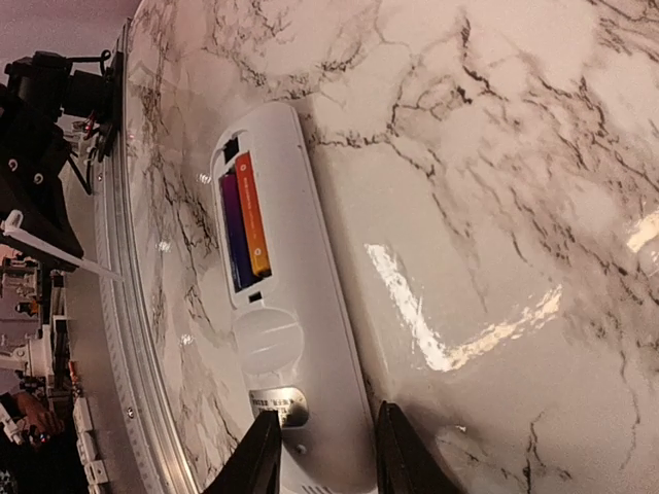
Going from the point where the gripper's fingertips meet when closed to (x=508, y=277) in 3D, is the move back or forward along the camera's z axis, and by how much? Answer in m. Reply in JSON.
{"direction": "back", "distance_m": 0.017}

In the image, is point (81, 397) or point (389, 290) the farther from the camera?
point (81, 397)

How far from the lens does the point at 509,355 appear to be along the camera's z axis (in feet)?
0.246

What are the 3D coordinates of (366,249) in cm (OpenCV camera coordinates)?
(1.4, 0.2, 10.7)

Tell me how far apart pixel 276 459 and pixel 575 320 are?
83 millimetres

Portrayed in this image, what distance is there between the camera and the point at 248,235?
0.370ft

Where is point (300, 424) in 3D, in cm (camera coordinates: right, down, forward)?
(-0.6, 5.2, 9.3)

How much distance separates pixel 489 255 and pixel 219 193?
3.64 inches

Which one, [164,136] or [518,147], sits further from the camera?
[164,136]

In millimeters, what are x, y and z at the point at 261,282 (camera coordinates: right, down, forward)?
(-19, 12, 108)

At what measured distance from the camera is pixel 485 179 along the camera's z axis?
0.271 feet

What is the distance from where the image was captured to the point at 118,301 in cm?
28.8

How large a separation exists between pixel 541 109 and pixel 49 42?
0.730m

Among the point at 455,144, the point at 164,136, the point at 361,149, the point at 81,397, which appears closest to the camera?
the point at 455,144

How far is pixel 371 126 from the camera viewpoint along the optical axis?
0.356 ft

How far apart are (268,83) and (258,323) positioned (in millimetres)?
106

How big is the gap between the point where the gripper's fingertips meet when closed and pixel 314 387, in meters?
0.012

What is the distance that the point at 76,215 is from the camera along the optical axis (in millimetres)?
518

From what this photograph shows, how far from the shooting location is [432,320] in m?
0.090

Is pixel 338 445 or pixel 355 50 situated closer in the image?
pixel 338 445

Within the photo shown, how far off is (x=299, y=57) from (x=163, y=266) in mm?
153

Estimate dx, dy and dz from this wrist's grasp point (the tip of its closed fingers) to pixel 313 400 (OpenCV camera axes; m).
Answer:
(-0.004, -0.007, -0.001)

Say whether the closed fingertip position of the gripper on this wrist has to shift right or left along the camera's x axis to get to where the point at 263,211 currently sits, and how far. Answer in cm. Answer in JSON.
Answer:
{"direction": "left", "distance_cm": 2.1}

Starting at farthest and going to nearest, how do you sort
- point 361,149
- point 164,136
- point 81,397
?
point 81,397, point 164,136, point 361,149

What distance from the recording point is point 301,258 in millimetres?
105

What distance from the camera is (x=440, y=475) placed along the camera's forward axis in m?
0.059

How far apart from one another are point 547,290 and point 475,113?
49 mm
